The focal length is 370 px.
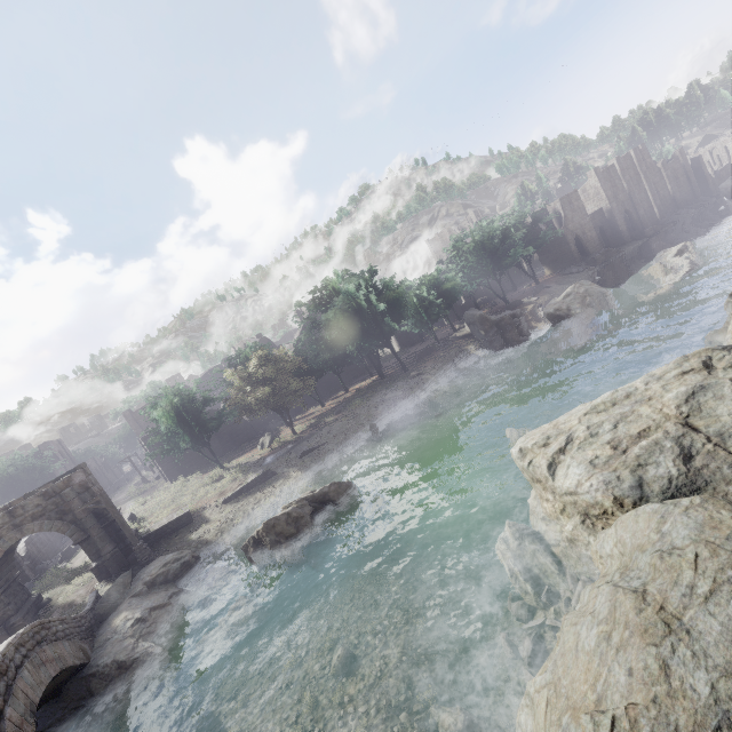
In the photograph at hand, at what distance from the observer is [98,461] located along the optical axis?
78.8 meters

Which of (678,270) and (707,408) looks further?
(678,270)

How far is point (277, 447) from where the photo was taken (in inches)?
1244

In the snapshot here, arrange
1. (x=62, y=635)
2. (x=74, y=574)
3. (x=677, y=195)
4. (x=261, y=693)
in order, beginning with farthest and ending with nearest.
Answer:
(x=677, y=195) > (x=74, y=574) > (x=62, y=635) > (x=261, y=693)

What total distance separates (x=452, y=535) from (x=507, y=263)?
41.2 metres

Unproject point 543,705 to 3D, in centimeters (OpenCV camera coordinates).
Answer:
(292, 557, 601)

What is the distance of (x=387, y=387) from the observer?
3584cm

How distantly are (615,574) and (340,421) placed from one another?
25.7 meters

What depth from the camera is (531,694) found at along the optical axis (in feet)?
21.0

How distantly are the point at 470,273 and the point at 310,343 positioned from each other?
23.8 m

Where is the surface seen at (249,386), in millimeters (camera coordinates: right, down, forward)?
(-9773, 1685, 30812)

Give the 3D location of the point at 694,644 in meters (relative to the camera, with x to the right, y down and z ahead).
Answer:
(4.57, 3.87, 5.08)

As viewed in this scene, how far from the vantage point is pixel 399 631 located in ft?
34.7

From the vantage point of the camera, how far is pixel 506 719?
8117 millimetres

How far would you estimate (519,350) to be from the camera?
111ft

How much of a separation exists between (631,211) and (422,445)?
61.0 metres

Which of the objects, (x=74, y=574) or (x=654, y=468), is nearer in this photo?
(x=654, y=468)

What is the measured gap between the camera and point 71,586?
2162cm

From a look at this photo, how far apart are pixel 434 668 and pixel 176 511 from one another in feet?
71.0

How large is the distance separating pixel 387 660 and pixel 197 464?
35361 millimetres

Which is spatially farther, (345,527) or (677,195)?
(677,195)

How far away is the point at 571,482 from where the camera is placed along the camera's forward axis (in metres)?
9.30

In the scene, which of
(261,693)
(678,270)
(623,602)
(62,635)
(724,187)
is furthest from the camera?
(724,187)
